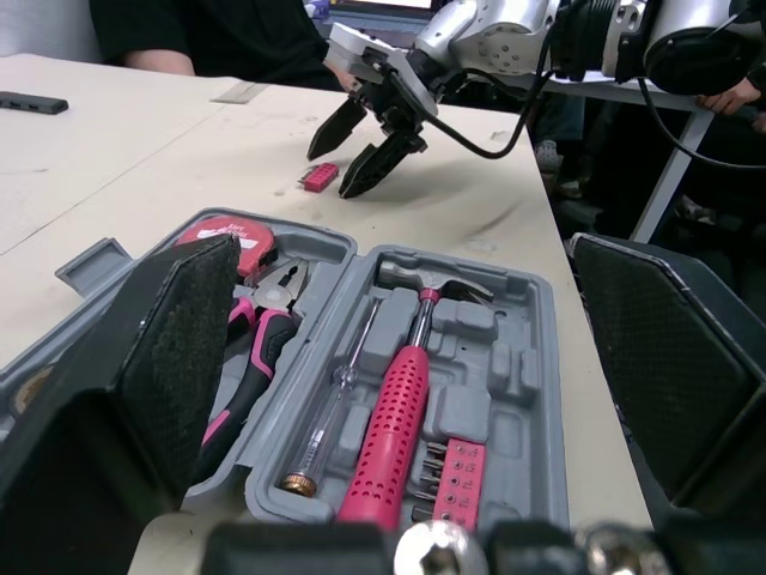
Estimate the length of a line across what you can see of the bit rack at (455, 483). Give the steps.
Actual span ~ 2.4 cm
Endpoints: (420, 478), (480, 487)
Apparent span = sqrt((480 - 420)**2 + (487 - 478)**2) = 61 px
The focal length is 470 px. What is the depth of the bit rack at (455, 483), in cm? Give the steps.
Depth = focal length * actual span / apparent span = 470 * 2.4 / 61 = 18.5 cm
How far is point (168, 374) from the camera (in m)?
0.065
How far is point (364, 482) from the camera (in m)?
0.179
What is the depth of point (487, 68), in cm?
38.8
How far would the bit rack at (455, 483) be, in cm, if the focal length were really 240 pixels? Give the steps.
Depth = focal length * actual span / apparent span = 240 * 2.4 / 61 = 9.4 cm
